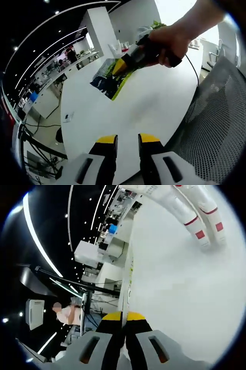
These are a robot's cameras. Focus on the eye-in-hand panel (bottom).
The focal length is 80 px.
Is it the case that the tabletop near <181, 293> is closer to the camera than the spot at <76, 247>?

yes

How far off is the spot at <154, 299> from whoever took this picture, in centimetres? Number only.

19.9

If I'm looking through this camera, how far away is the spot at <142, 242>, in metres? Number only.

0.374

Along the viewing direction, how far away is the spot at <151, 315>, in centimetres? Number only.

18.6

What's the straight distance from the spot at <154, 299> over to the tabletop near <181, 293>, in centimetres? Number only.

8.0

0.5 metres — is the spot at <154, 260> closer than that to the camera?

yes

